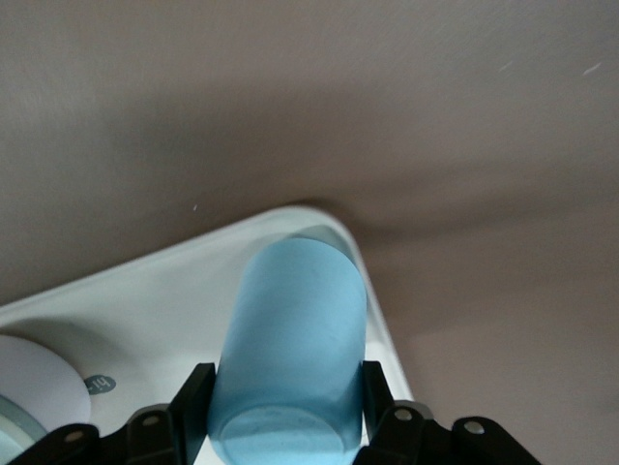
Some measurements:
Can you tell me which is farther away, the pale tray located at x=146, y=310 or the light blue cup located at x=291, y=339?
the pale tray
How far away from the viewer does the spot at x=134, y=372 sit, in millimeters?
It's about 249 mm away.
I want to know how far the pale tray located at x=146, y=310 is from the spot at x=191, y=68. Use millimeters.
I get 142 mm.
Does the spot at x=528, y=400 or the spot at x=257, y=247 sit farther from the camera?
The spot at x=528, y=400 is deeper.
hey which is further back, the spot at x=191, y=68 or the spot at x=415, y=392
The spot at x=415, y=392, I'd say.
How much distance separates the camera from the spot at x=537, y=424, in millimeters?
It's about 257 mm away.
